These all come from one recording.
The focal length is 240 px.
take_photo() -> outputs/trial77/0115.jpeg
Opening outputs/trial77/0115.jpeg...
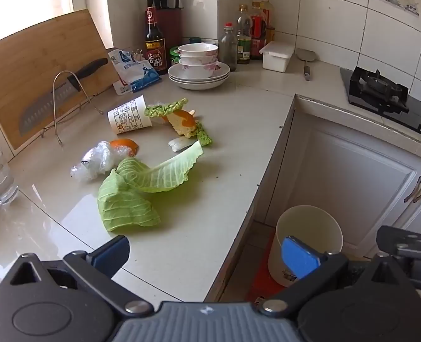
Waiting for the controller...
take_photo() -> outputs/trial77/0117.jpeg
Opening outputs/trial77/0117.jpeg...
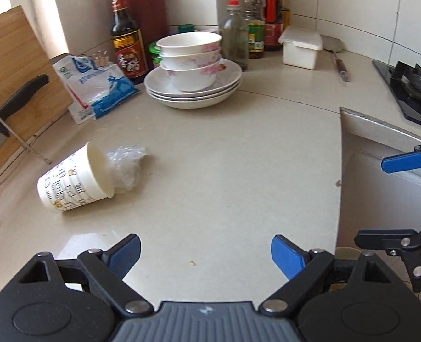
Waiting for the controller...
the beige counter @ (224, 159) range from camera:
31 cm
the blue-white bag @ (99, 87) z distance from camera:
40 cm
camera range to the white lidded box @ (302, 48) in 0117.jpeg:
50 cm
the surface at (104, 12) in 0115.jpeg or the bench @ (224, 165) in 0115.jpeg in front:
the bench @ (224, 165) in 0115.jpeg
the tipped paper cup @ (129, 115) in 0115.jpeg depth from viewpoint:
44 cm
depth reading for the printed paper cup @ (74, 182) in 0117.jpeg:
22 cm
